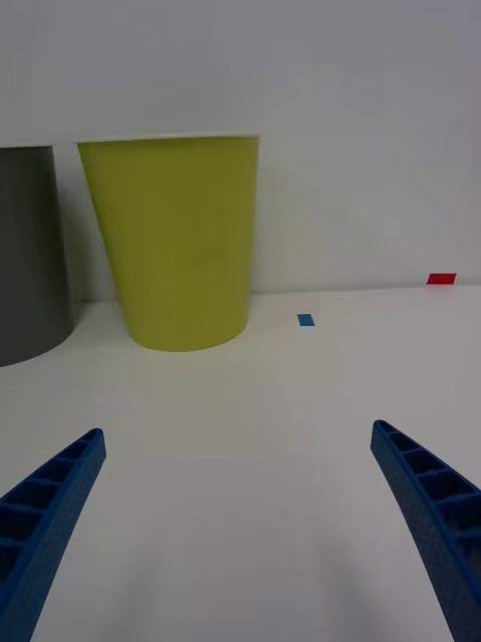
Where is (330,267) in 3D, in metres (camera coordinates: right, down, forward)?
(0.143, -0.086, 0.620)

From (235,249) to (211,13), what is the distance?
28.8 centimetres

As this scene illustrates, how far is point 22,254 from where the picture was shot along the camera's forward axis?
1.352 feet

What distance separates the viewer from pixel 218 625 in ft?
0.65

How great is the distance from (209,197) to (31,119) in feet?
0.98

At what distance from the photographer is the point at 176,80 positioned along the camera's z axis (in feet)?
1.62

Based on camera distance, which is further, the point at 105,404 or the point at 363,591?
the point at 105,404

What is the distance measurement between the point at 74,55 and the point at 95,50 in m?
0.03

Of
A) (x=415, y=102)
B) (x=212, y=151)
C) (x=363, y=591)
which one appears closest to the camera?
(x=363, y=591)

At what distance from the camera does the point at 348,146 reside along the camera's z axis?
1.771ft

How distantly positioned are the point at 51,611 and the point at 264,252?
1.618ft

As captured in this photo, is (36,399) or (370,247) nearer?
(36,399)

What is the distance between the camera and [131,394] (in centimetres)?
38.7

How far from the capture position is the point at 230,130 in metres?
0.52

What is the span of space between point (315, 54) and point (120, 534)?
55.4 centimetres

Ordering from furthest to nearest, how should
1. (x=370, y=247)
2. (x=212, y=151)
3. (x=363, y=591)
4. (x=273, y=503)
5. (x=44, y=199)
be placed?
(x=370, y=247), (x=44, y=199), (x=212, y=151), (x=273, y=503), (x=363, y=591)

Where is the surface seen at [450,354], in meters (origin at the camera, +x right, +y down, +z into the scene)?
(0.236, 0.037, 0.436)

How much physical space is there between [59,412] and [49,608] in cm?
18.2

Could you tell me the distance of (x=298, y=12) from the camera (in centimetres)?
46.7

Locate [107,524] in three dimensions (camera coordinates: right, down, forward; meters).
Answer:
(-0.086, 0.132, 0.255)

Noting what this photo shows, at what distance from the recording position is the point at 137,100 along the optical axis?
1.640ft

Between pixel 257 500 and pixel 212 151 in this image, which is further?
pixel 212 151

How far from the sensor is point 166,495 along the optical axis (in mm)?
275
